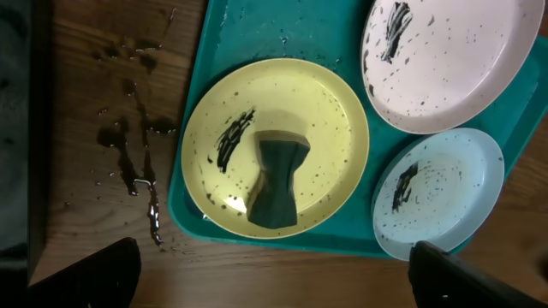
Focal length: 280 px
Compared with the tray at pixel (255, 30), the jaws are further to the right in the image.
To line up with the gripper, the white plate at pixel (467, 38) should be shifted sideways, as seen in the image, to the left.
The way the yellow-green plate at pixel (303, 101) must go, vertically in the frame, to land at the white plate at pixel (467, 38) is up.
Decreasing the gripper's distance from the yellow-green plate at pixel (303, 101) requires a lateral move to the right.
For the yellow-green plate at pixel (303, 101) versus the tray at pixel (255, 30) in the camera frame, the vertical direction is down.
